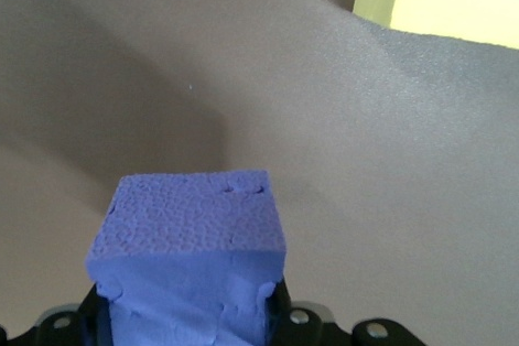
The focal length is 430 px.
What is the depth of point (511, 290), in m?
0.230
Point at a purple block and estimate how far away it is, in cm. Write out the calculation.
Location: (186, 258)
Edge pixels: (92, 277), (281, 277)
Apparent size = 281 - 92 = 189 px
Real size: about 5.7 cm
Depth = focal length * real size / apparent size = 430 * 5.7 / 189 = 13.0 cm
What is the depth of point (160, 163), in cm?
22.3
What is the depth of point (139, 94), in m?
0.213
